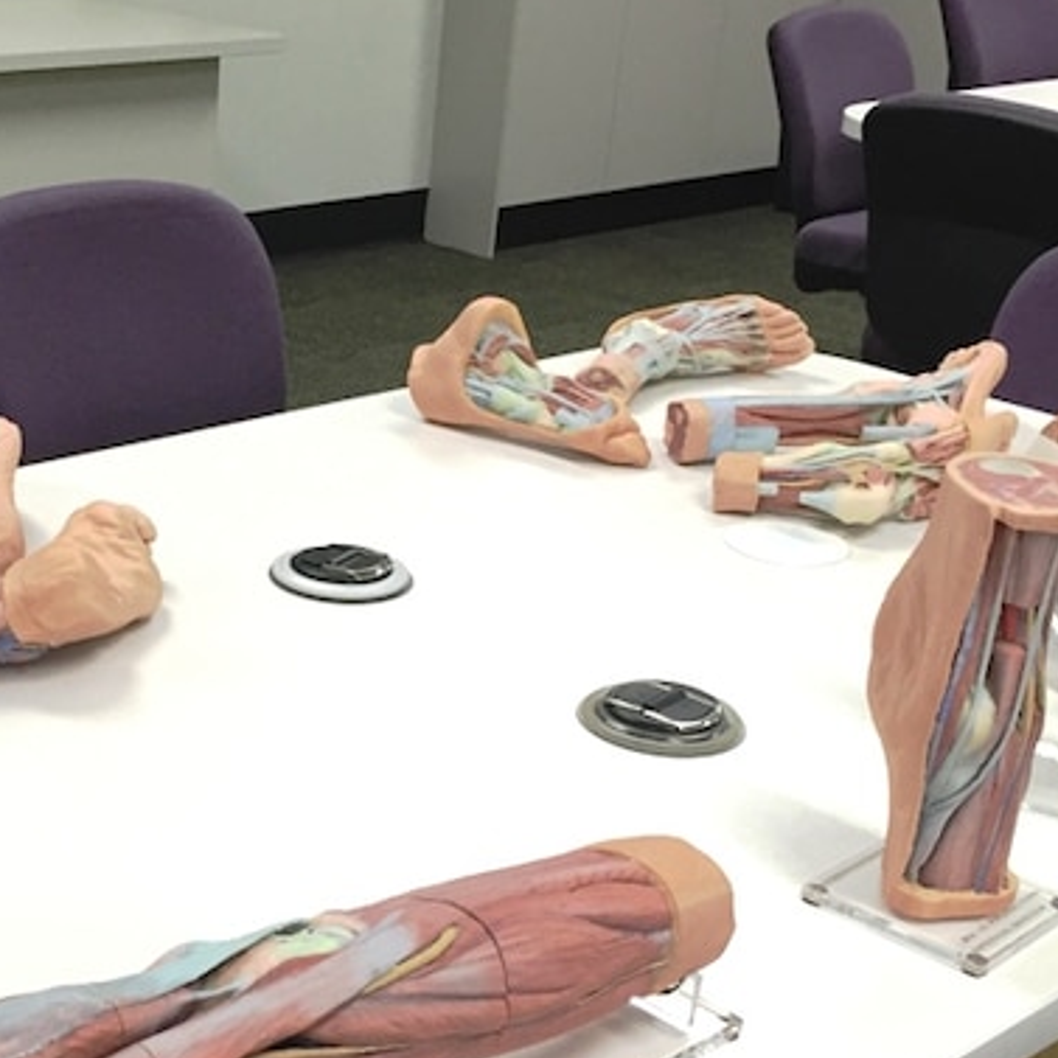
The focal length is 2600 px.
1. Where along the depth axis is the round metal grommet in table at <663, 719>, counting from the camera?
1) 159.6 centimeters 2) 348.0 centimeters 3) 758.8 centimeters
1)
